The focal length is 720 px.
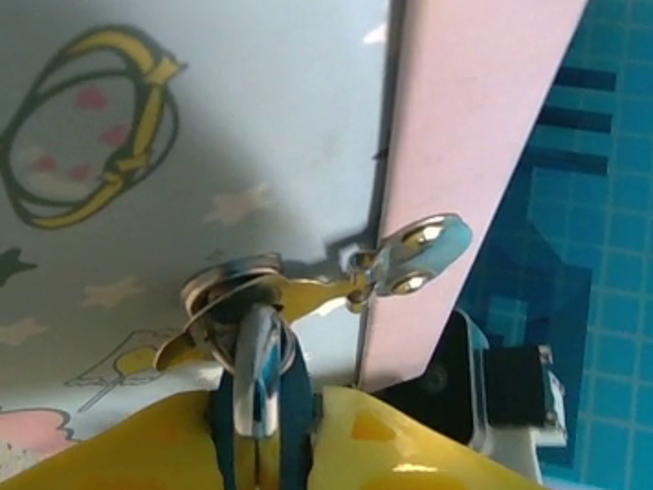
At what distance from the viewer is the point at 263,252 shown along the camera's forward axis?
0.262 ft

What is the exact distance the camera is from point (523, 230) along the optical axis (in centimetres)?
69.0

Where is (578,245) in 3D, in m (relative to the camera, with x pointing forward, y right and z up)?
(0.685, 0.231, 0.002)

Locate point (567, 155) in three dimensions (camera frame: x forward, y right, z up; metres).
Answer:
(0.700, 0.229, 0.087)

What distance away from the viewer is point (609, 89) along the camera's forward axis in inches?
27.81

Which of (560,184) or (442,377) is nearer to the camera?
(442,377)

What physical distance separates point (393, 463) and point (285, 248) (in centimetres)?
2.5

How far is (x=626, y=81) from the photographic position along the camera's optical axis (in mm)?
706

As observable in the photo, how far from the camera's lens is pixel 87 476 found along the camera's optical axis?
71 mm

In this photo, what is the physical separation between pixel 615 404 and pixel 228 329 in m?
0.641

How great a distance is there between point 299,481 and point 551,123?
68.1cm

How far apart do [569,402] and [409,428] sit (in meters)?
0.623

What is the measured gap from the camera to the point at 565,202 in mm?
692

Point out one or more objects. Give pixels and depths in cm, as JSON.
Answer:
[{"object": "key", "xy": [257, 369], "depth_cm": 7.5}, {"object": "small metal padlock", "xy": [235, 283], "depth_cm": 8.3}]

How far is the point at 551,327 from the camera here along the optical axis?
0.674 m

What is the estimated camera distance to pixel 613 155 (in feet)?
2.284
